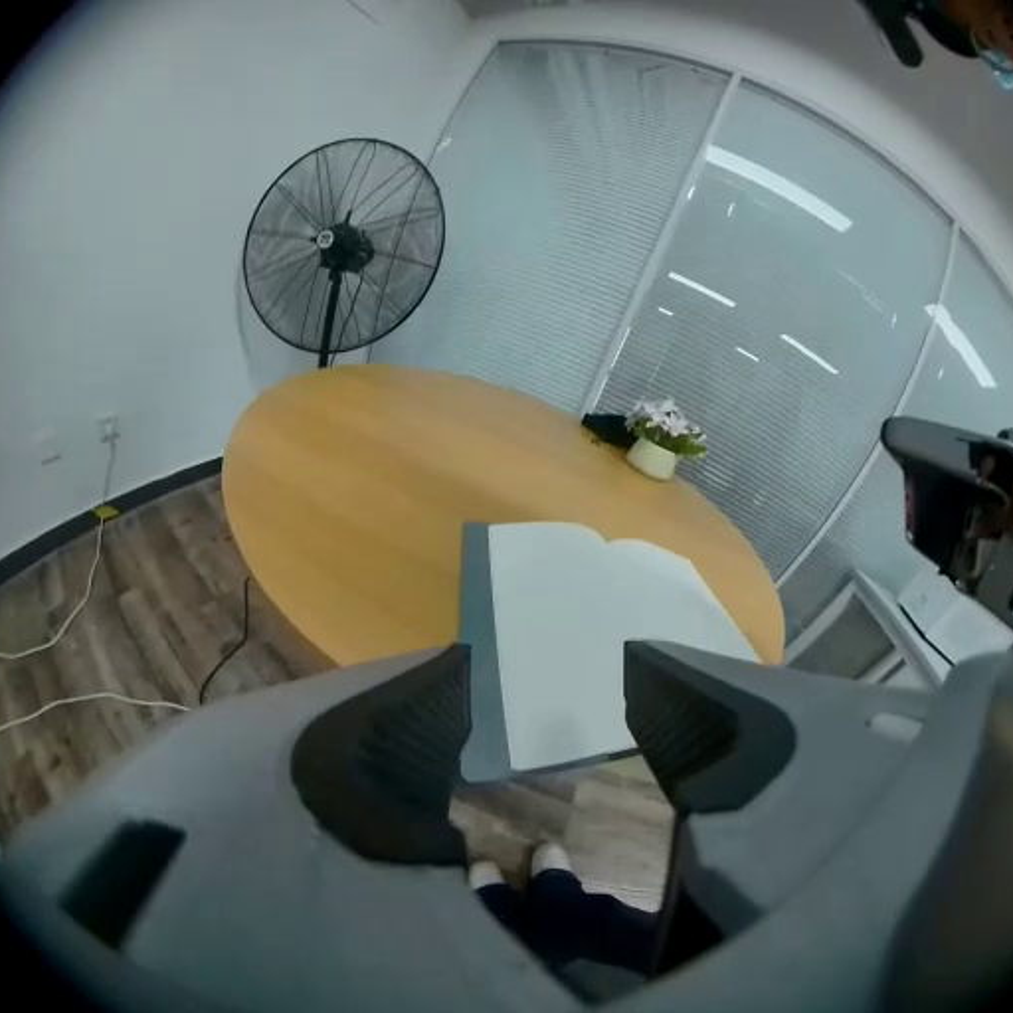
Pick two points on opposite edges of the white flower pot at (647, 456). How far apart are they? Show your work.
True size ≈ 11.7 cm
Edge pixels: (630, 449), (673, 470)
Size in pixels = sqrt((673 - 630)^2 + (470 - 449)^2) = 48 px
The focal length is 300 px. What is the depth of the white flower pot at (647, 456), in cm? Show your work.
Depth = focal length * true size / size in pixels = 300 * 11.7 / 48 = 73.1 cm
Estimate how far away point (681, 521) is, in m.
0.53
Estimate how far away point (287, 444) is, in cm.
26.6
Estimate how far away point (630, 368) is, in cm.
100.2
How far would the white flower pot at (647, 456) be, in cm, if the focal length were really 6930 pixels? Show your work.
Depth = focal length * true size / size in pixels = 6930 * 11.7 / 48 = 1689.2 cm
